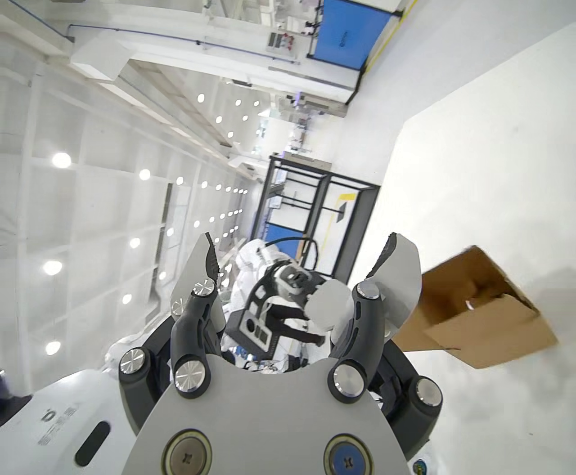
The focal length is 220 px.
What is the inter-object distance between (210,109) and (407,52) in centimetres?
399.3

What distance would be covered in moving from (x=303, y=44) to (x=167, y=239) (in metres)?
4.653

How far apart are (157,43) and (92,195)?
2348 millimetres

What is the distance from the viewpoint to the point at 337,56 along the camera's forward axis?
328.5 centimetres

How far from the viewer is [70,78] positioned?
8.263 ft

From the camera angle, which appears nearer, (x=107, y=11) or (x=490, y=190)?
(x=490, y=190)

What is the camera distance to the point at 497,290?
0.250 m

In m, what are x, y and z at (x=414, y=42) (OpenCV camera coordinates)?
(1.517, -2.018, 1.954)

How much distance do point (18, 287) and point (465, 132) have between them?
13.507ft

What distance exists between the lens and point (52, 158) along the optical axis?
2.585m

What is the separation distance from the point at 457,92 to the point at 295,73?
373.0 cm

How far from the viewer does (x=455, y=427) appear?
249mm

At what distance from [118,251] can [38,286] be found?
1.248m

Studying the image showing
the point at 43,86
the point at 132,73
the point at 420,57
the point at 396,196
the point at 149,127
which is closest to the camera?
the point at 396,196

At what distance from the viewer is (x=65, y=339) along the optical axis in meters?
3.347

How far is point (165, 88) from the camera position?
383.5 centimetres

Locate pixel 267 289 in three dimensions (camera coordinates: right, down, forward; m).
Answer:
(-0.004, 0.084, 0.352)

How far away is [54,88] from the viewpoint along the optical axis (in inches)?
94.01

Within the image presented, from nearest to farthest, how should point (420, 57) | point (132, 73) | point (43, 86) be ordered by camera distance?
point (420, 57) → point (43, 86) → point (132, 73)

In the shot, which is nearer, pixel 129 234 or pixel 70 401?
pixel 70 401

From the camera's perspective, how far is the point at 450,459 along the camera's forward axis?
240 millimetres

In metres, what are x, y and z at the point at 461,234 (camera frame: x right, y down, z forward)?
(0.315, -0.008, 0.324)

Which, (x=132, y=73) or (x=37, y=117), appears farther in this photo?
(x=132, y=73)
